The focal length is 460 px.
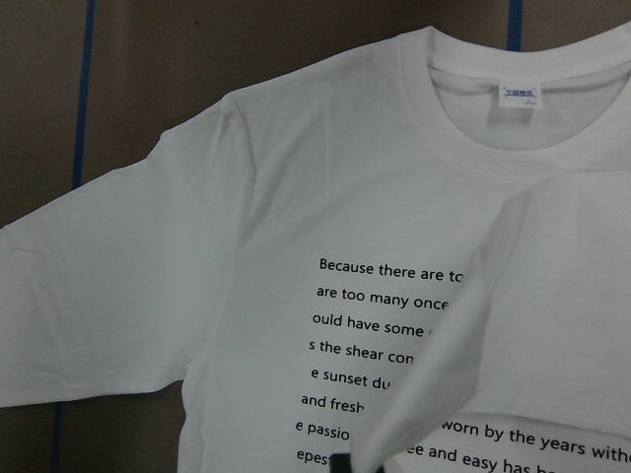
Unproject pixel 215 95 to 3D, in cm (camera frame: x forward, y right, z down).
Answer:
(41.2, -9.2, -12.7)

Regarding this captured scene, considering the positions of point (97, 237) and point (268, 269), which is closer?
point (268, 269)

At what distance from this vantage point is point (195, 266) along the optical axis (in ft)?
1.34

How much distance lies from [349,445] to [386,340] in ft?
0.30

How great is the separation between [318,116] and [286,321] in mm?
176

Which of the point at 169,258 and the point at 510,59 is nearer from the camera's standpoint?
the point at 510,59

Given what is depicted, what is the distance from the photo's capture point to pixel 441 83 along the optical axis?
0.36 m

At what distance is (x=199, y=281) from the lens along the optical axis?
1.336 feet

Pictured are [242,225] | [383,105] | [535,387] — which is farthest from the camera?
[242,225]

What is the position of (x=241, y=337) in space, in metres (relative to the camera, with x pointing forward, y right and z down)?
(0.395, -0.066, 0.089)

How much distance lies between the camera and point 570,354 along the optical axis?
0.33 meters

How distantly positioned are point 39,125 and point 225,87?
204mm

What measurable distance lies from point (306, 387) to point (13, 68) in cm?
43.8

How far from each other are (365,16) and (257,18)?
9.6 cm

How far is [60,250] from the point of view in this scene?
0.45 metres

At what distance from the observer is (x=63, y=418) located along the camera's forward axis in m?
0.44

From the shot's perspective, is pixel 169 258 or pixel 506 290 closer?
pixel 506 290

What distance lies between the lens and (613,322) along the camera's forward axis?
325mm

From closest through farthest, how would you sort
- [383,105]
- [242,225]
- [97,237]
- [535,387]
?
[535,387] → [383,105] → [242,225] → [97,237]

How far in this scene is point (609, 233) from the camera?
1.079ft

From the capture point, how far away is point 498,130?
35.2cm

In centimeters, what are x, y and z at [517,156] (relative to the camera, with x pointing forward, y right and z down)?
(34.8, 15.3, -6.0)

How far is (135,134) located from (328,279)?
0.23 meters
